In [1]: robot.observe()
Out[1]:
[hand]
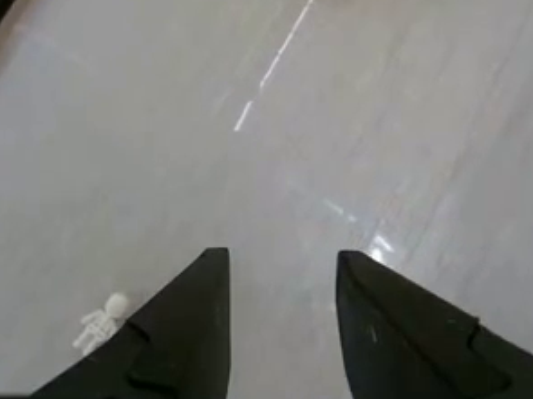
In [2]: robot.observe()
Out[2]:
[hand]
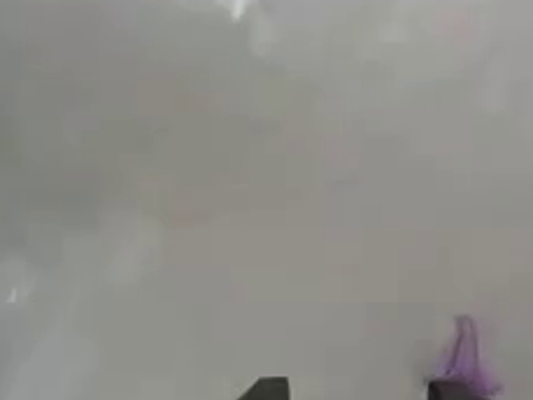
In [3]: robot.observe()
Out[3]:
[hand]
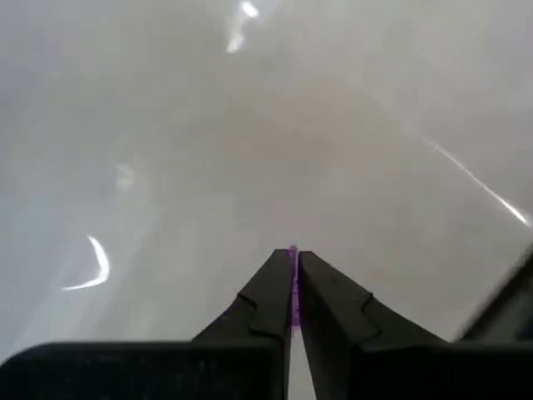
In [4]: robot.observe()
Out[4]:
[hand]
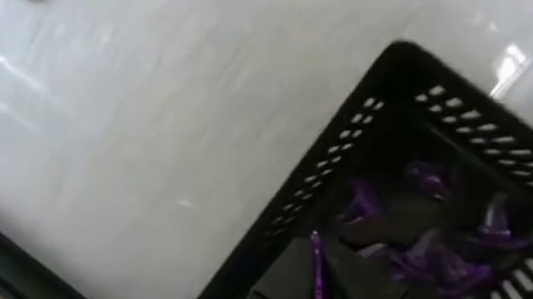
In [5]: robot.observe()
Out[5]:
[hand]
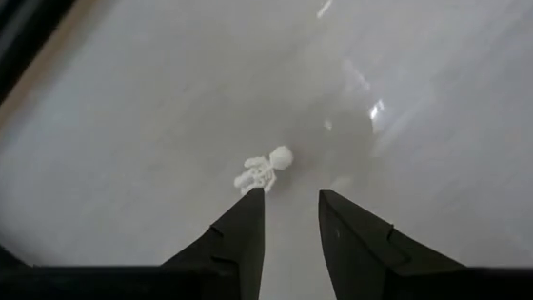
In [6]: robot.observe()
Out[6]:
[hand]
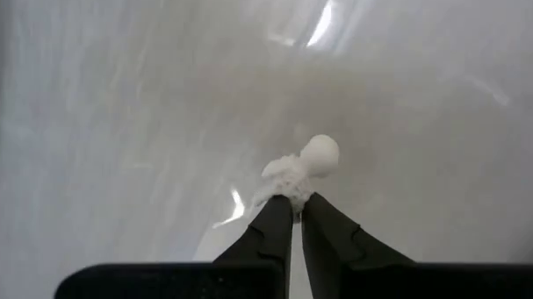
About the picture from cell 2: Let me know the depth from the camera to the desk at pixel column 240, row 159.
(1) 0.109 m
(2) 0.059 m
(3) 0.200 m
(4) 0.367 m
(3) 0.200 m
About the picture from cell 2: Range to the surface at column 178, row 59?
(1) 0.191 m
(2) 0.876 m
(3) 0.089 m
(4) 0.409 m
(1) 0.191 m
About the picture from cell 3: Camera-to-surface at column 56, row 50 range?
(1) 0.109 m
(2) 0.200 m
(1) 0.109 m
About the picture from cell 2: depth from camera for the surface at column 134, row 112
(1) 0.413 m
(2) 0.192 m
(2) 0.192 m
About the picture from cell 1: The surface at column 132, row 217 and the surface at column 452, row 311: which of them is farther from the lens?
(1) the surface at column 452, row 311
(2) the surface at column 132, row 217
(2) the surface at column 132, row 217
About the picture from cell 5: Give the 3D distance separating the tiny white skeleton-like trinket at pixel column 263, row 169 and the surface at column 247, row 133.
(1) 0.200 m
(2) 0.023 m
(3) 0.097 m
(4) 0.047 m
(2) 0.023 m
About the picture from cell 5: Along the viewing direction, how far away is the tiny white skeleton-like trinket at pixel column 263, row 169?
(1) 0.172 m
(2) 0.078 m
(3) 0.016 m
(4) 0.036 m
(1) 0.172 m
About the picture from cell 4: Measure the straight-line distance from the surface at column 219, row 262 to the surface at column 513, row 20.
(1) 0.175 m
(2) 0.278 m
(1) 0.175 m
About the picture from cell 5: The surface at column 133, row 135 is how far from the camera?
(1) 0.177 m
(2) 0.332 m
(1) 0.177 m
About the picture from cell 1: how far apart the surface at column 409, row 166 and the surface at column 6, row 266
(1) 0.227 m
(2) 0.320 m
(1) 0.227 m
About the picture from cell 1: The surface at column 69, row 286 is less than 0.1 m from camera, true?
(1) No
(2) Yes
(1) No
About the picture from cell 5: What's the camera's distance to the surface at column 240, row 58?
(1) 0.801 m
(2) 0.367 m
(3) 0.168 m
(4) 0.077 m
(3) 0.168 m
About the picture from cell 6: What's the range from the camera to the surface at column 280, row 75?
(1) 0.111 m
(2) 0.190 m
(1) 0.111 m
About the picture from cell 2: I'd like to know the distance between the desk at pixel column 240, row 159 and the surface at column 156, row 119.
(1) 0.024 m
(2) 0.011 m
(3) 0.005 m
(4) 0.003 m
(1) 0.024 m
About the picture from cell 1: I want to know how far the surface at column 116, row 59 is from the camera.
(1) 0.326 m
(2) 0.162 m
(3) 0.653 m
(1) 0.326 m
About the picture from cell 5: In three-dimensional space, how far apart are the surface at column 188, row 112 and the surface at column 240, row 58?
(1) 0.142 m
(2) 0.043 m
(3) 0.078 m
(2) 0.043 m
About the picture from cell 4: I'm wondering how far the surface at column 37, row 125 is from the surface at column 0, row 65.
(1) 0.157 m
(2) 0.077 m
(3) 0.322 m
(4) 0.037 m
(4) 0.037 m
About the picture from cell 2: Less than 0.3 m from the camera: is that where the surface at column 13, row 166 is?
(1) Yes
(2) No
(1) Yes
